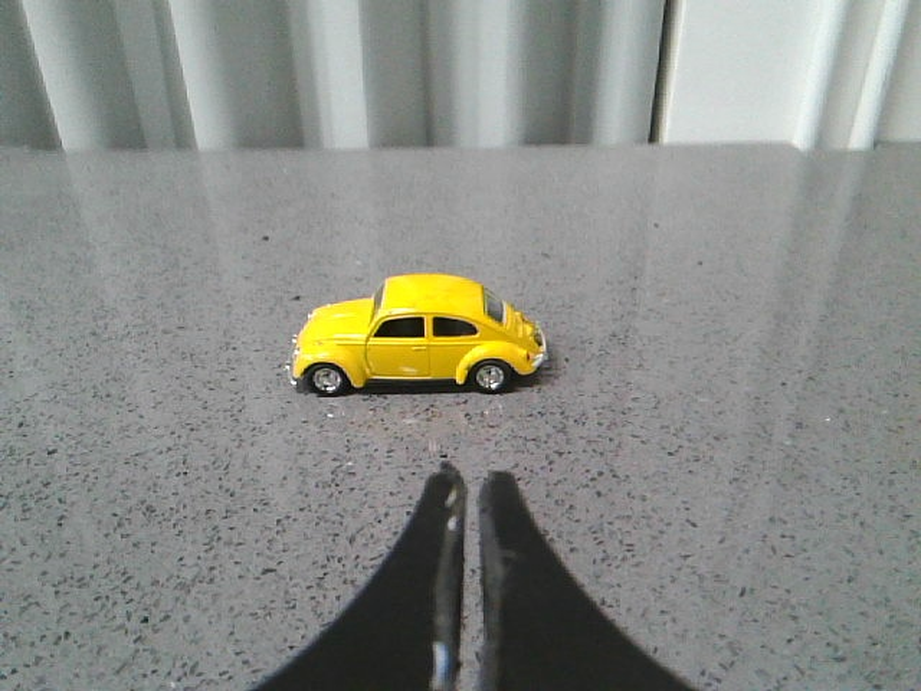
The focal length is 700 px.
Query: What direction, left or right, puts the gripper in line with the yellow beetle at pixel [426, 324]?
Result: Left
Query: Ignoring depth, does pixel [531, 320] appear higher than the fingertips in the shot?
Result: Yes
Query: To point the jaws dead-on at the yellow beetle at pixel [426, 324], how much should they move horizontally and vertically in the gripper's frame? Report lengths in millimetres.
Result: 14 mm to the left, 28 mm down
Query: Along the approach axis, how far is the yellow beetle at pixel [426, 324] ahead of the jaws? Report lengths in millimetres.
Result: 171 mm
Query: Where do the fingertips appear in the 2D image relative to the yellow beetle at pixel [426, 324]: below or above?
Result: Below
